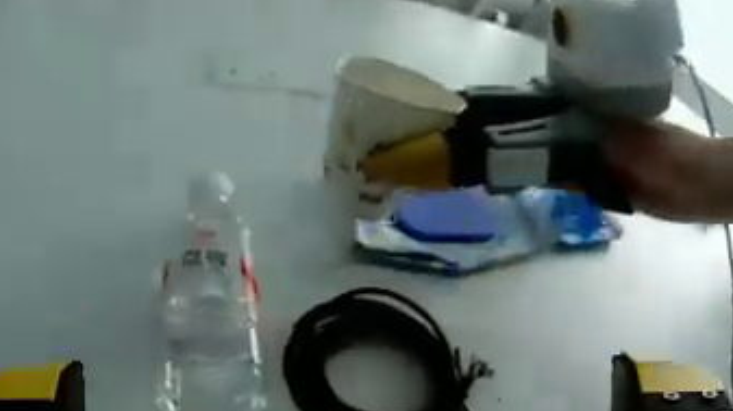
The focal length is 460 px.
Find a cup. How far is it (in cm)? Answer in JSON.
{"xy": [388, 101], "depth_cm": 23.4}
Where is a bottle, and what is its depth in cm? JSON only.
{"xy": [214, 262], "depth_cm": 23.3}
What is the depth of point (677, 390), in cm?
7.1
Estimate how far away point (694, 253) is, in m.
0.521
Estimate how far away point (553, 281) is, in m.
0.386
